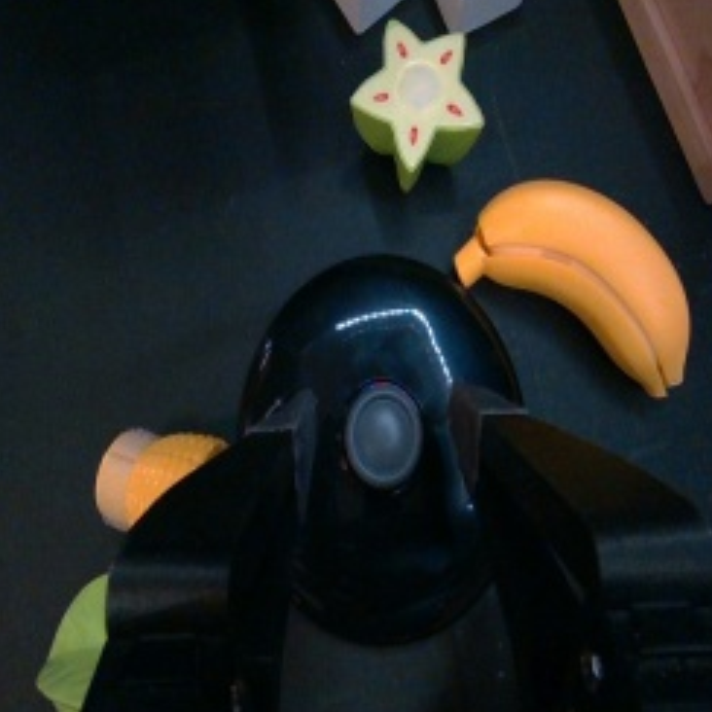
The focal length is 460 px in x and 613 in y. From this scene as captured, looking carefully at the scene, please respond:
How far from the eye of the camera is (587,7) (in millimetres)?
231

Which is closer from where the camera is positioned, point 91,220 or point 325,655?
point 325,655

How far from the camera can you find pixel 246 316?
0.204m

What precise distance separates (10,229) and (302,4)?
16.6cm

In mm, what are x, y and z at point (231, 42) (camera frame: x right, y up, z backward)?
(-64, 121, -234)

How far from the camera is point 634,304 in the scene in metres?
0.171

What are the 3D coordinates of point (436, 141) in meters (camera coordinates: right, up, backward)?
(0.035, 0.069, -0.197)

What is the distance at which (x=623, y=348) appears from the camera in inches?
6.96

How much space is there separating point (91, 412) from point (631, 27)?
29.2cm

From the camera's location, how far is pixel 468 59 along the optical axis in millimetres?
227

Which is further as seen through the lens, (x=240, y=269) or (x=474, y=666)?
(x=240, y=269)

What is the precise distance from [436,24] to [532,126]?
2.53 inches

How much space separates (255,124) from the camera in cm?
22.3

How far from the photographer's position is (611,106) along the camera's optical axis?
21.9 cm

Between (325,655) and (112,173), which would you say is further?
(112,173)

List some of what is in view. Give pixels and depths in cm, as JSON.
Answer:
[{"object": "table", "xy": [161, 214], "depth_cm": 21.5}]

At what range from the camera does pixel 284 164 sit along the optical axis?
218 millimetres

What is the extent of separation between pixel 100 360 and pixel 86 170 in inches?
2.92
